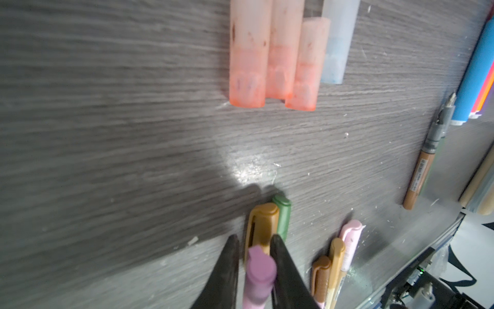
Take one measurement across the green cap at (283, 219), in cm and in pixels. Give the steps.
Real span ≈ 2.6 cm
Edges: (280, 194), (286, 235)
Apparent span = √((286 − 280)² + (235 − 194)²) = 41 px
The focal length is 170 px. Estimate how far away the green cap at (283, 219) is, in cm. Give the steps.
Distance from the camera = focal length × real span / apparent span = 170 × 2.6 / 41 = 10.8 cm
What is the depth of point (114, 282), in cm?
8.1
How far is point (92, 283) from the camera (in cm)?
7.7
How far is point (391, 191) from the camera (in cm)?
20.2
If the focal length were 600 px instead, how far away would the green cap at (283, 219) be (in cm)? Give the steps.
Distance from the camera = focal length × real span / apparent span = 600 × 2.6 / 41 = 38.0 cm
